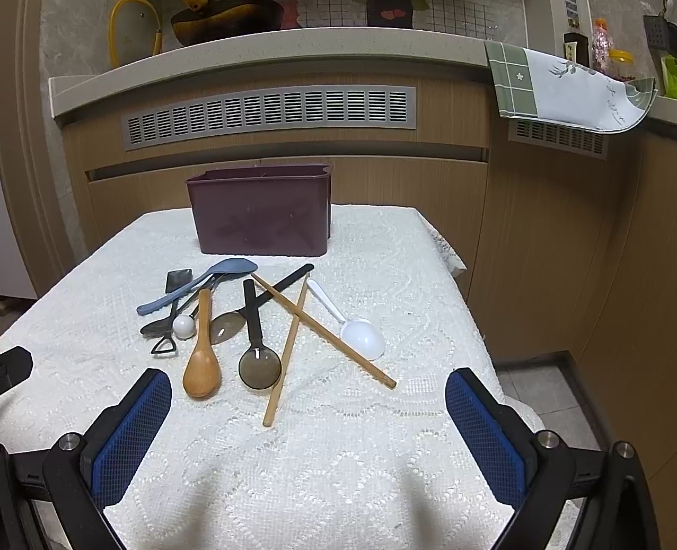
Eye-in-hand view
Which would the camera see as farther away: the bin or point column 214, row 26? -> Point column 214, row 26.
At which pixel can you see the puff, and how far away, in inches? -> No puff in view, so I can't say.
